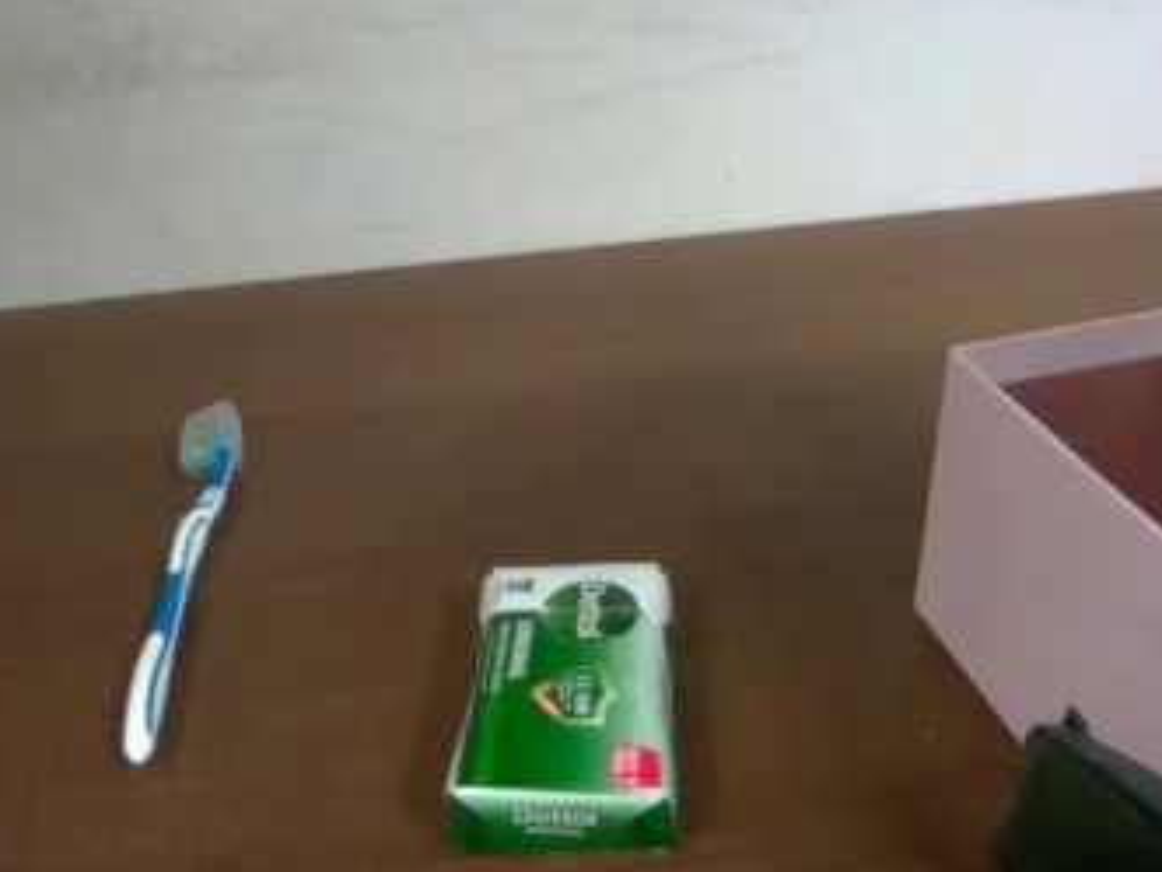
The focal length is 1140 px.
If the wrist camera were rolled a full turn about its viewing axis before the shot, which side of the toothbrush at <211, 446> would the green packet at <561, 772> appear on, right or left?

right

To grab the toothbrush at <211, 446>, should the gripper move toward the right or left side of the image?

left

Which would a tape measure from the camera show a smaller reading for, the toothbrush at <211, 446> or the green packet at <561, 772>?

the green packet

